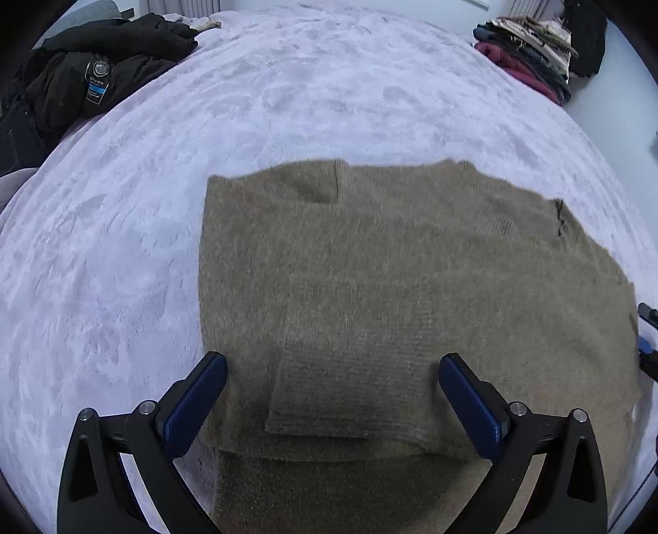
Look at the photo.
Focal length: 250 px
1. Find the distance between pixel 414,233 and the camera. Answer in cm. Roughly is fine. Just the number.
15
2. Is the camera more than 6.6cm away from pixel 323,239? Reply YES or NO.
YES
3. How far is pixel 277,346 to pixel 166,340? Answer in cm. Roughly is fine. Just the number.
7
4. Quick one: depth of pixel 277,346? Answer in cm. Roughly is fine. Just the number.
11
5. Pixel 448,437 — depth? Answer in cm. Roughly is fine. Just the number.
10
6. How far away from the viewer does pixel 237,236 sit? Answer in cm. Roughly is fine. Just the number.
13
